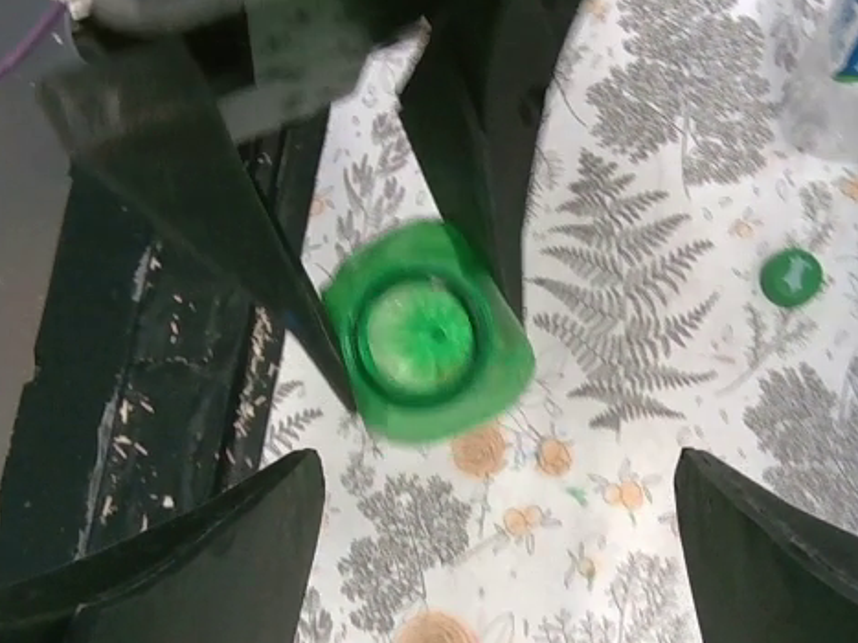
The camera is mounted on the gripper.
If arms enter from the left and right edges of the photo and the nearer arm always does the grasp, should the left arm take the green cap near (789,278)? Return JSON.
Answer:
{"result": "no"}
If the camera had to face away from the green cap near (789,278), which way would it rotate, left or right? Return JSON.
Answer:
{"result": "left"}
